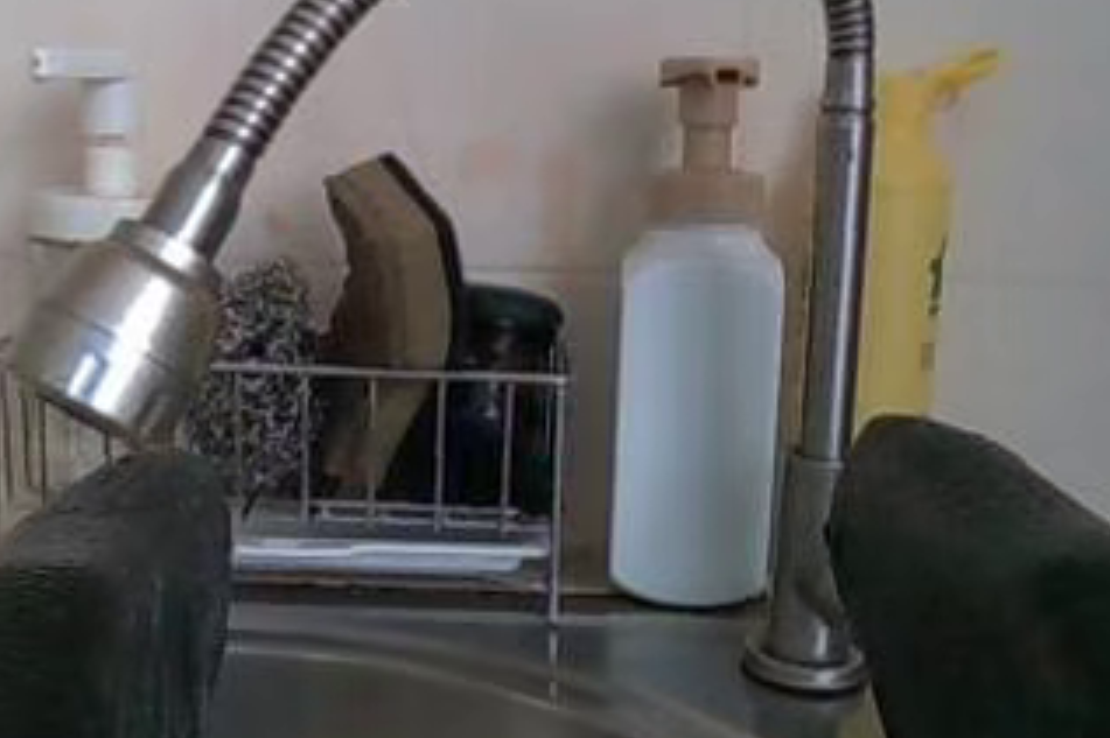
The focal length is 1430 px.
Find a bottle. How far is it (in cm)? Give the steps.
Pixel: (702, 278)
Endpoints: (687, 606), (716, 61)
Size in the image = √((716 - 687)² + (606 - 61)²) = 546 px
Actual size ≈ 18.5 cm
Depth = focal length · actual size / size in the image = 1430 · 18.5 / 546 = 48.5 cm
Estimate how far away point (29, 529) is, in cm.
8.1
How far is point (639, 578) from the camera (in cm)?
49.4
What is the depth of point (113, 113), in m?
0.492
